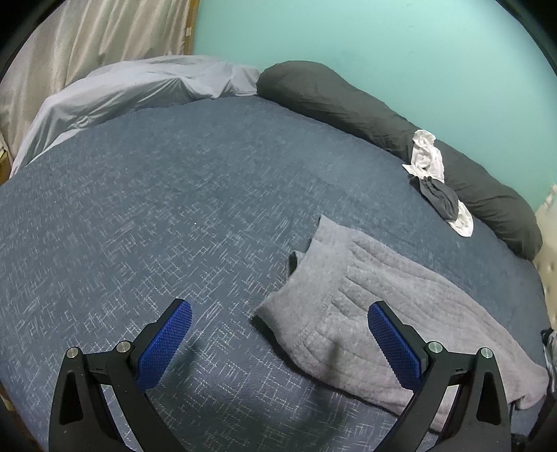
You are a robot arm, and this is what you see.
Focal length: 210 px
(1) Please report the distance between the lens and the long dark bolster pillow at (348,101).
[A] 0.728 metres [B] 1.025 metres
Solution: [A] 0.728 metres
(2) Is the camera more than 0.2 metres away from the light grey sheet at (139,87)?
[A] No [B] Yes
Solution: [B] Yes
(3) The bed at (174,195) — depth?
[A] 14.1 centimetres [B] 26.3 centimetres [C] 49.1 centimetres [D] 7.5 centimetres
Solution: [B] 26.3 centimetres
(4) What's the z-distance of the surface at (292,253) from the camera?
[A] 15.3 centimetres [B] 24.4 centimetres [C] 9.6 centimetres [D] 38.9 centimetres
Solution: [B] 24.4 centimetres
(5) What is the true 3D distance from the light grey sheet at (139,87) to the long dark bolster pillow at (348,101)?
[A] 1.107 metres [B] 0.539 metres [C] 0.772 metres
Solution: [C] 0.772 metres
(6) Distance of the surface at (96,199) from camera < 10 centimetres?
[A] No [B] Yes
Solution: [A] No
